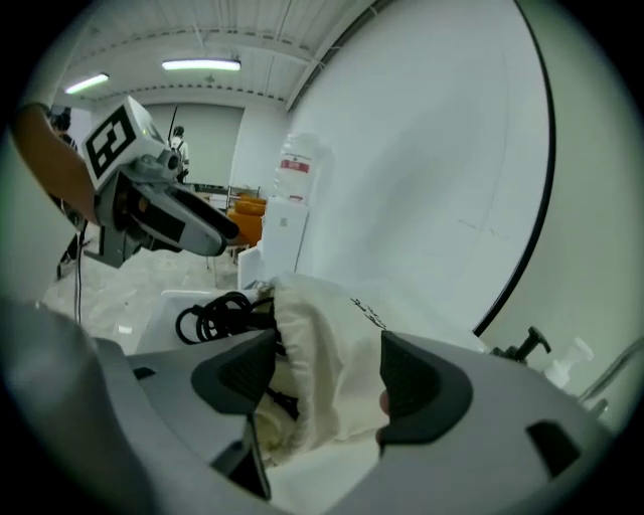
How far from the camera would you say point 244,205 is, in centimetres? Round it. 155 cm
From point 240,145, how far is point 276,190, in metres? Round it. 3.27 m
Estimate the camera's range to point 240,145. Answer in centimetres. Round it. 283 cm
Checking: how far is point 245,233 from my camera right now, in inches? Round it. 62 in
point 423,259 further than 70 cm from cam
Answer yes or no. No
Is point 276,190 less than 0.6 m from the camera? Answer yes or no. No
